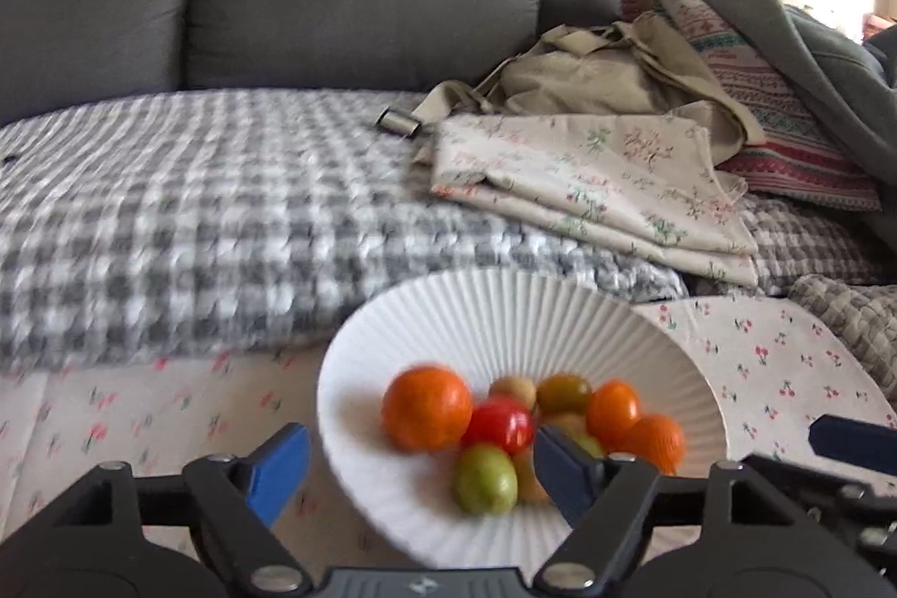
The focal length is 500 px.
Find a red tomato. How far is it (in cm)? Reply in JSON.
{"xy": [498, 424], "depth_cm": 23.1}
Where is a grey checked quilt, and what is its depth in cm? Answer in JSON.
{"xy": [162, 241], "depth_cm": 29.7}
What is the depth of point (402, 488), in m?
0.21
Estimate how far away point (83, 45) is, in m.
0.56
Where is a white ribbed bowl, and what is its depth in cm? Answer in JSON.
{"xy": [561, 307], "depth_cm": 31.1}
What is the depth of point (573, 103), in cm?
54.4
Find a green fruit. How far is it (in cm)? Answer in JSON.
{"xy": [486, 478], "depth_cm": 20.0}
